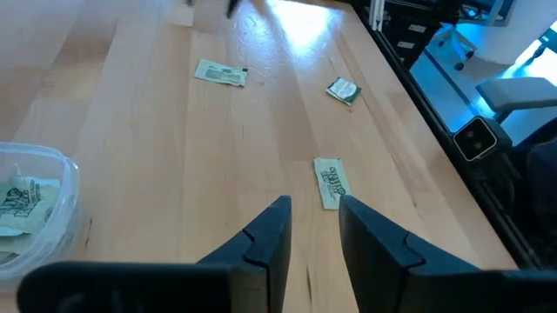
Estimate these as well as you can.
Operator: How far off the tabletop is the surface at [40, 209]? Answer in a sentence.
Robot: Its height is 0.047 meters.
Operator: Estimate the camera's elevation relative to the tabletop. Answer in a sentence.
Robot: The camera is at 0.222 meters.
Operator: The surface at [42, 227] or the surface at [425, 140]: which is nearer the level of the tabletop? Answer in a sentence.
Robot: The surface at [425, 140] is lower.
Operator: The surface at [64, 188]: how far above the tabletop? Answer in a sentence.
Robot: Its height is 0.049 meters.
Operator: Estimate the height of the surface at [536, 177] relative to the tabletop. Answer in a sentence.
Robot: It's 0.046 meters up.
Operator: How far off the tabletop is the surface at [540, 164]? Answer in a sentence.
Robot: Its height is 0.057 meters.
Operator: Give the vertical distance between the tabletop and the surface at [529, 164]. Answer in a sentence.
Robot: Its height is 0.049 meters.
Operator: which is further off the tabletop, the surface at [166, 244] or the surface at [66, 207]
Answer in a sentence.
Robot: The surface at [66, 207] is higher.
